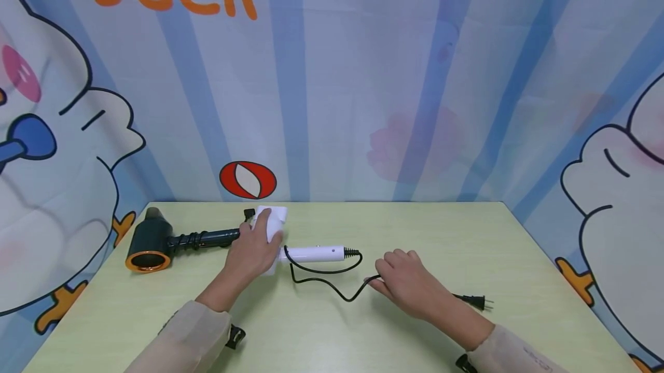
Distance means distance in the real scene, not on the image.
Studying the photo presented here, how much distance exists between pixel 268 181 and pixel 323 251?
28.0cm

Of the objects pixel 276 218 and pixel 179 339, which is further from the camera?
pixel 276 218

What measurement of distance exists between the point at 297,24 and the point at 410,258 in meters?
0.48

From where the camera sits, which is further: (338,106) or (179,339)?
(338,106)

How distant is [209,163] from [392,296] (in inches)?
20.33

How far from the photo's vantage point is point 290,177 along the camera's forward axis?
0.69m

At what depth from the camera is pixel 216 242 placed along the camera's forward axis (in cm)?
59.4

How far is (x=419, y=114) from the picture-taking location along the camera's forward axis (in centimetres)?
57.1

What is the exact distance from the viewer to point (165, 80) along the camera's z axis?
508 millimetres

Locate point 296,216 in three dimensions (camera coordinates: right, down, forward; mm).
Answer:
(-96, 85, 701)

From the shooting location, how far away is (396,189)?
73.9 cm

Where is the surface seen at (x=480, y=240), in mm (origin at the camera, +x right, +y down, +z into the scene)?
(363, 146, 660)

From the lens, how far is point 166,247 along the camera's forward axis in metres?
0.57

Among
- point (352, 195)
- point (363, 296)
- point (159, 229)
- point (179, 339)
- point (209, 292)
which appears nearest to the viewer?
point (179, 339)

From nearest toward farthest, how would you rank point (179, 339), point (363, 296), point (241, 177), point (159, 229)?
point (179, 339), point (363, 296), point (159, 229), point (241, 177)

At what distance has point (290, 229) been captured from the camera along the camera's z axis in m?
0.66

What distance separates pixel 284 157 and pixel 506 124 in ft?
1.69

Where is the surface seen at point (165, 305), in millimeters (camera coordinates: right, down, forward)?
(-302, 236, 483)

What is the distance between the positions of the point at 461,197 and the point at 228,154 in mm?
641

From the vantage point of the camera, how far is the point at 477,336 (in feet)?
1.21

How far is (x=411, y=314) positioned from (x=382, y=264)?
0.09m

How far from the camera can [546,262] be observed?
0.62 m

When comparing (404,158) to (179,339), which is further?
(404,158)
